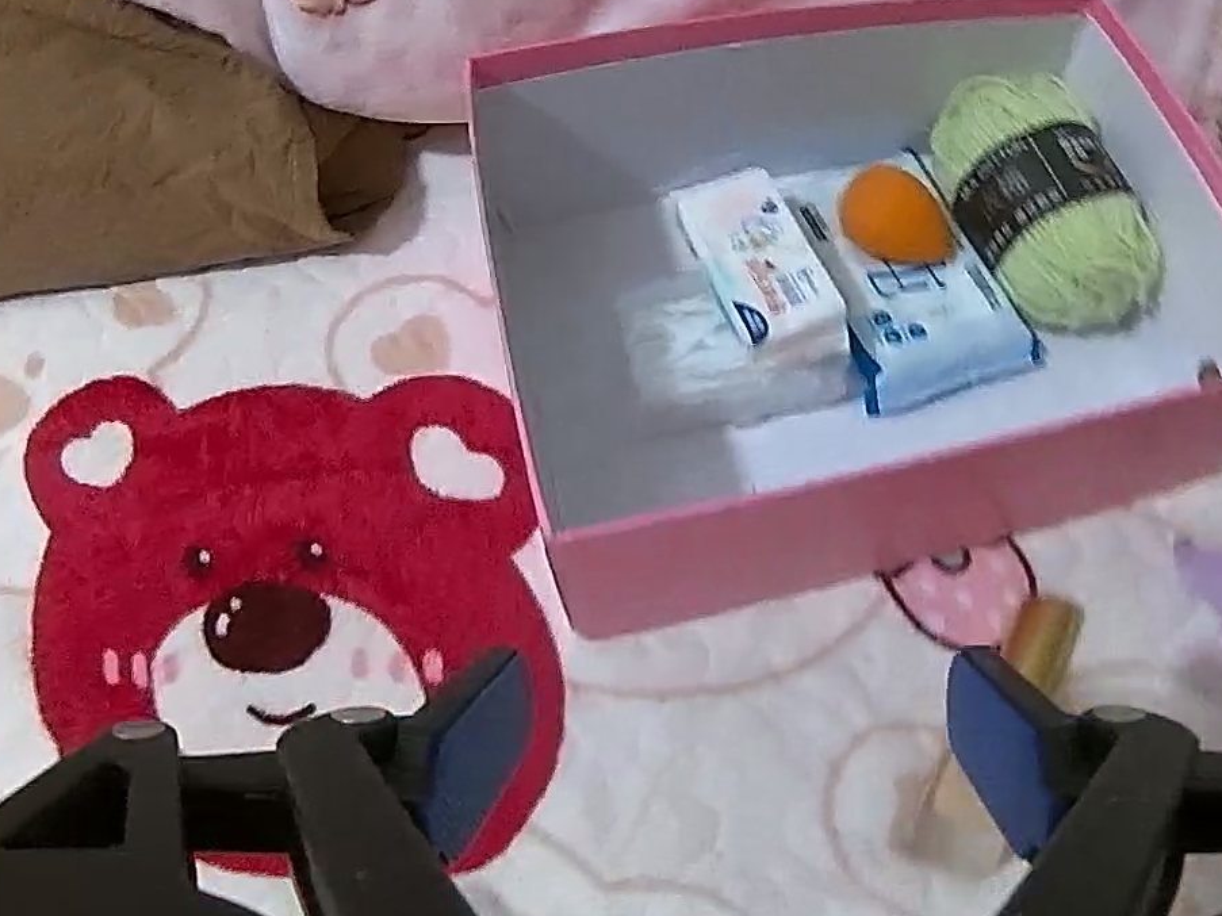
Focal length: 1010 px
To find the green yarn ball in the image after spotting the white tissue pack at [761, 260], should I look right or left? right
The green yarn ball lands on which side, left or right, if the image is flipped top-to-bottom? right
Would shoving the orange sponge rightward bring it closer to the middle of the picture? no
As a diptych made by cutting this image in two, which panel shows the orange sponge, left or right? right
